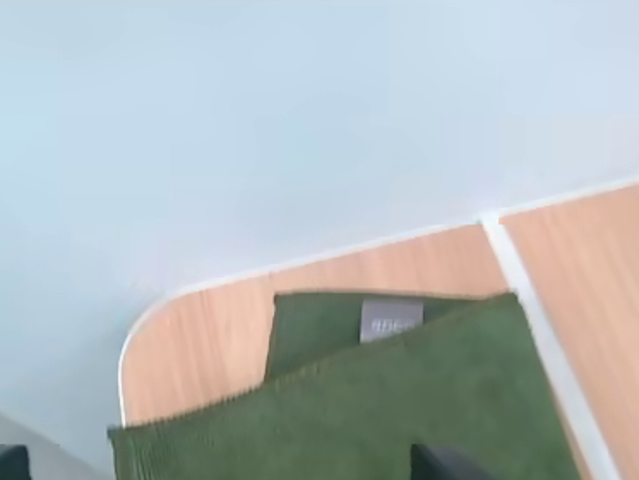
Measured from the camera, the spot at (605, 83) sits behind the spot at (489, 407) by 67 mm.
Measured from the camera, the spot at (204, 275) sits behind the spot at (266, 55) by 43 mm.
Measured from the camera, the spot at (441, 146) sits behind the spot at (574, 398) by 52 mm.
From where the picture was taken, the spot at (9, 206) is about 306 mm away.
